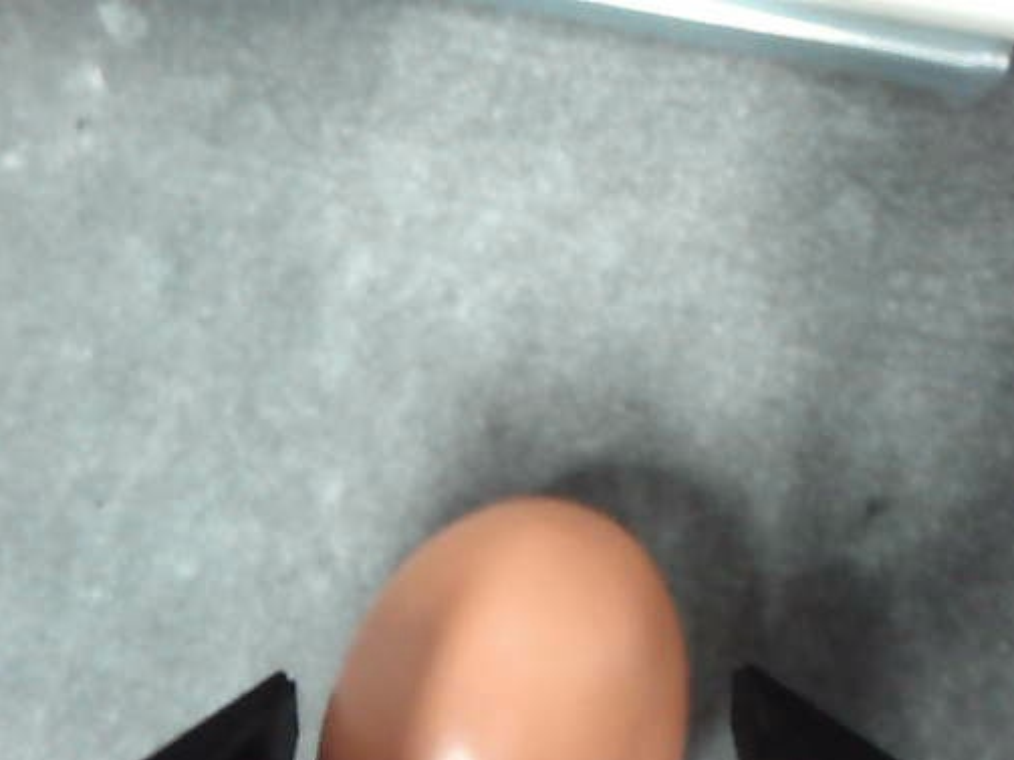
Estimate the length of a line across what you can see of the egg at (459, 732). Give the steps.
Real size ~ 4.3 cm
Endpoints: (323, 732), (686, 732)
Size in pixels = 686 - 323 = 363 px
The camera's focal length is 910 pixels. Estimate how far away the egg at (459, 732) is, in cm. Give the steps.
Distance from the camera = focal length * real size / size in pixels = 910 * 4.3 / 363 = 10.8 cm
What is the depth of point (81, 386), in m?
0.154
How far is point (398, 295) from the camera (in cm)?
14.3
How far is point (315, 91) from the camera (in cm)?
14.9
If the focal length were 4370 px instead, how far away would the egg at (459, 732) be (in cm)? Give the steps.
Distance from the camera = focal length * real size / size in pixels = 4370 * 4.3 / 363 = 51.8 cm
